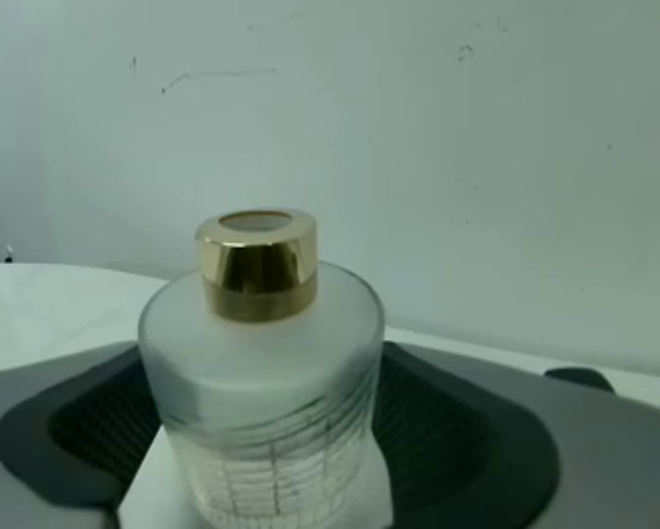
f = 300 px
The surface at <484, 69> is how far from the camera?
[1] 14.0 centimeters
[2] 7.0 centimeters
1
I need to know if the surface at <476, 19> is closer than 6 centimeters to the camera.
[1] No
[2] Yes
1
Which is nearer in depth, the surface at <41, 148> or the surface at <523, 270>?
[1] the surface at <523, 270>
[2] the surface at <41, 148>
1
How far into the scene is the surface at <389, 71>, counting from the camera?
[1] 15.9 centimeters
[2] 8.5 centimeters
1
